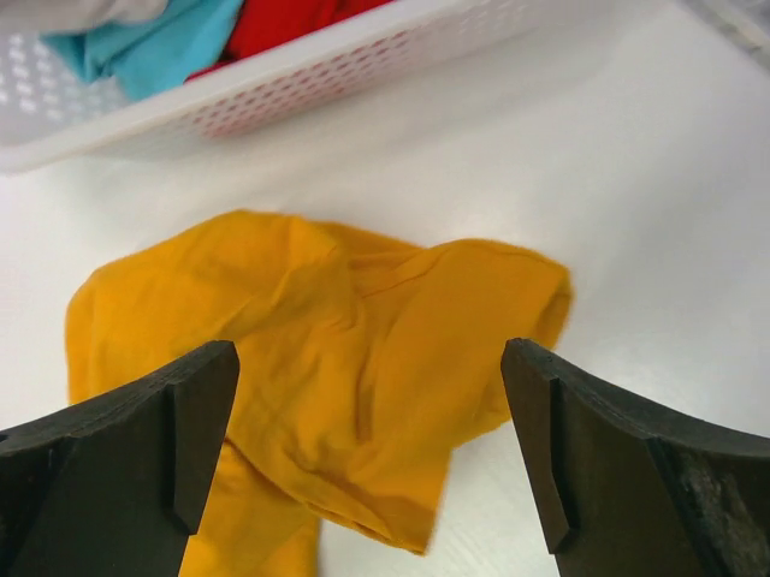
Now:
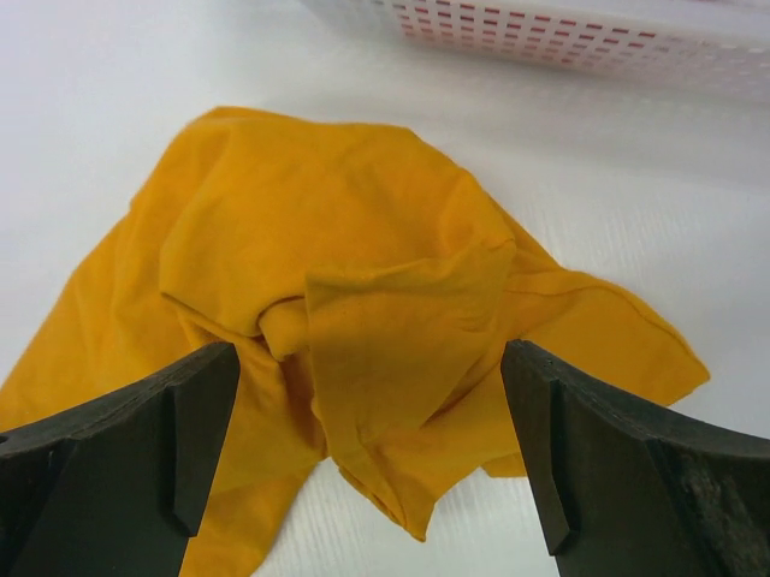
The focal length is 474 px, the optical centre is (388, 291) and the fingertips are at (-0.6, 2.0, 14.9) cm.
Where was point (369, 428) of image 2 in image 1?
[301, 451]
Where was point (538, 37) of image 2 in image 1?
[311, 85]
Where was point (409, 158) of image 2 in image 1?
[240, 230]
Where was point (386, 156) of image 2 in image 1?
[221, 239]
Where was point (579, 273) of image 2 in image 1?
[438, 245]
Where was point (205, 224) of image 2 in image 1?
[105, 362]
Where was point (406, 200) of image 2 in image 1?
[252, 263]
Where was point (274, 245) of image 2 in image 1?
[157, 351]
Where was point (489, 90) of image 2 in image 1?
[302, 142]
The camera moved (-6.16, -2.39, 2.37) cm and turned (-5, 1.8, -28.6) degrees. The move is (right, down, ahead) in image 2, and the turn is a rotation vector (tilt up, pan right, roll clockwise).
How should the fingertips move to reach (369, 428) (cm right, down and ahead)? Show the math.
In image 1: (301, 451)
Lens distortion: small
Without the rotation = (301, 451) rotated by (5, -1.8, 28.6) degrees = (233, 346)
Shift in x = 233 − 369 = -136 px
Pixels from centre = 233 − 388 = -155 px
Depth = (focal length × move right − pixels from centre × move ahead) ÷ shift = (474 × (-6.16) − (-155) × 2.37) ÷ (-136) = (-2919.84 − (-367.35)) ÷ (-136) = -2552.49 ÷ (-136) = 18.8 cm
Right of the camera = (x − centre x) × depth ÷ focal length = (369 − 388) × 18.8 ÷ 474 = -0.8 cm
Down from the camera = (y − centre y) × depth ÷ focal length = (428 − 291) × 18.8 ÷ 474 = 5.4 cm
Offset = (right, down, depth) − fingertips = (-0.8, 5.4, 18.8) − (-0.6, 2.0, 14.9) = (-0.2, 3.4, 3.9) cm
Between the fingers? no
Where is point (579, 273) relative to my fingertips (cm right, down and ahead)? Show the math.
In image 1: (438, 245)
Lens distortion: small
Without the rotation = (438, 245) rotated by (5, -1.8, 28.6) degrees = (450, 231)
Shift in x = 450 − 579 = -129 px
Pixels from centre = 450 − 388 = 62 px
Depth = (focal length × move right − pixels from centre × move ahead) ÷ shift = (474 × (-6.16) − 62 × 2.37) ÷ (-129) = (-2919.84 − 146.94) ÷ (-129) = -3066.78 ÷ (-129) = 23.8 cm
Right of the camera = (x − centre x) × depth ÷ focal length = (579 − 388) × 23.8 ÷ 474 = 9.6 cm
Down from the camera = (y − centre y) × depth ÷ focal length = (273 − 291) × 23.8 ÷ 474 = -0.9 cm
Offset = (right, down, depth) − fingertips = (9.6, -0.9, 23.8) − (-0.6, 2.0, 14.9) = (10.2, -2.9, 8.9) cm
Between the fingers? no
